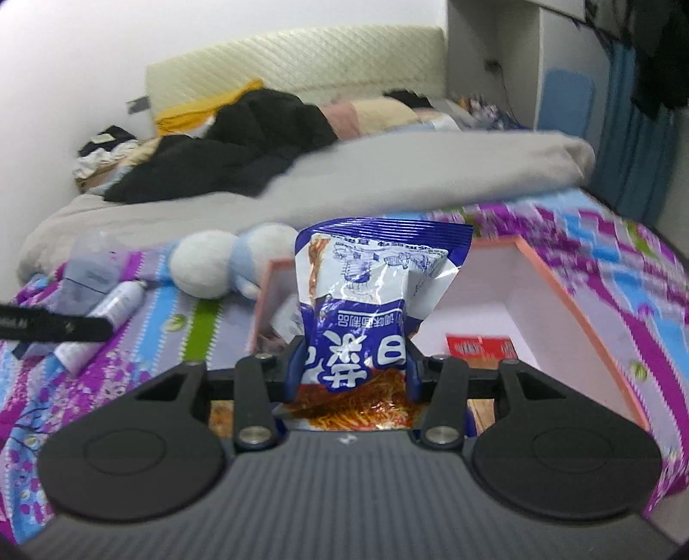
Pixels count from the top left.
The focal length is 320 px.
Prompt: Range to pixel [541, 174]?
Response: Around 734 mm.

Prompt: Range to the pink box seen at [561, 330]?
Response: Around 306 mm.

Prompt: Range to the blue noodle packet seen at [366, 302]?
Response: Around 130 mm.

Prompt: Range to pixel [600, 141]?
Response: Around 1658 mm.

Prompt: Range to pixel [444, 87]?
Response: Around 1745 mm.

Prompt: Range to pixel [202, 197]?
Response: Around 700 mm.

